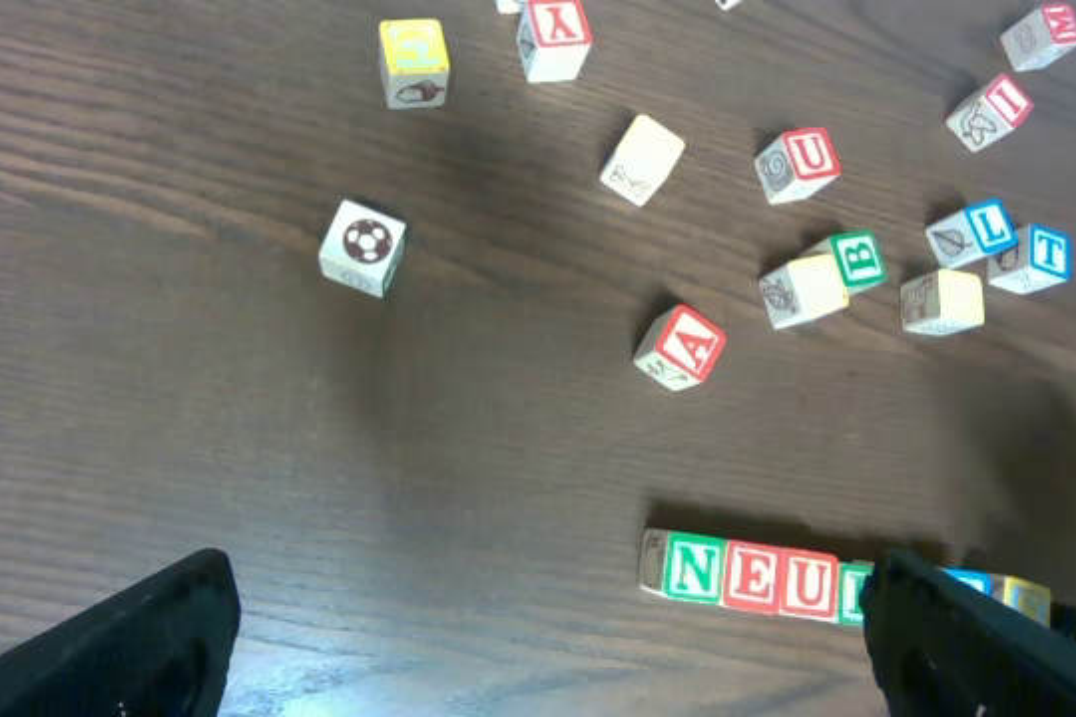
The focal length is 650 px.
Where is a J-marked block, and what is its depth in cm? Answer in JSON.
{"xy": [680, 349], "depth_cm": 31.6}
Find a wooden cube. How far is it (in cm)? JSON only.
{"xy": [800, 162], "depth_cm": 35.7}
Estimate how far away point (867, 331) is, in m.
0.38
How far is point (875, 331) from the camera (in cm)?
38.3
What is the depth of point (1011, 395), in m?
0.40
